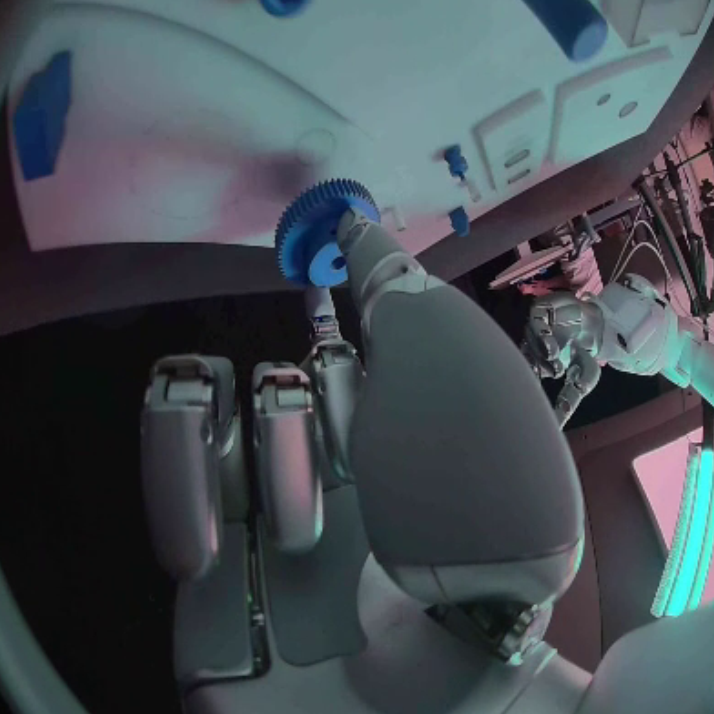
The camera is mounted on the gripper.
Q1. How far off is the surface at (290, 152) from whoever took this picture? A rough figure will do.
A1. 0.11 metres

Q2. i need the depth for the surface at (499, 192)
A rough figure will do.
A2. 0.20 metres

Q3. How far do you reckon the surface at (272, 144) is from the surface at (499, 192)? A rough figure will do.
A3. 0.22 metres

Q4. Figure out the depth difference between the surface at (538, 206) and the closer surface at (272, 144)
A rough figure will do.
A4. 0.20 metres

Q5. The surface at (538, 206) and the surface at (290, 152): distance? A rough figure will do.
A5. 0.39 metres

